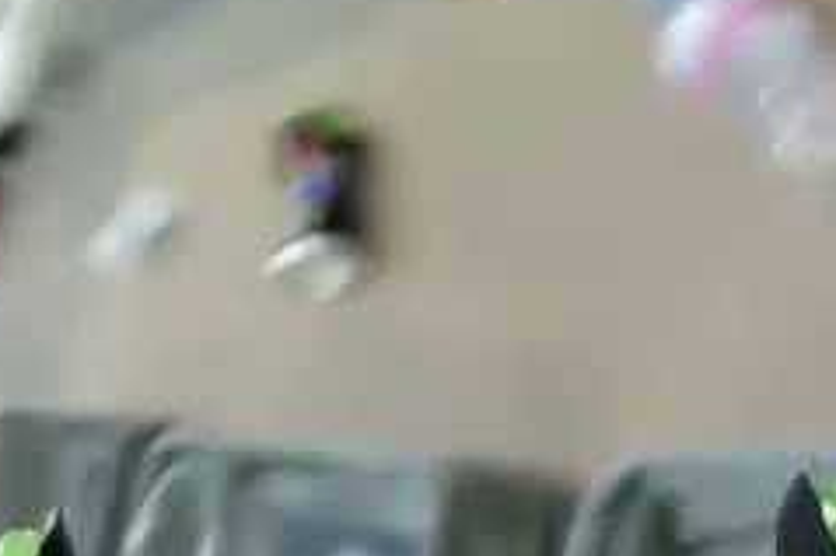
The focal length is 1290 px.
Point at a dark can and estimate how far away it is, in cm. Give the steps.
Location: (320, 145)
Edge pixels: (320, 110), (320, 302)
Span in pixels = 302 − 110 = 192 px
Physical span ≈ 11.9 cm
Distance from the camera = focal length × physical span ÷ span in pixels = 1290 × 11.9 ÷ 192 = 80.0 cm
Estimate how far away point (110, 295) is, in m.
1.14
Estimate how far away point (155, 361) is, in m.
0.99
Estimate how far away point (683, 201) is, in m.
0.56
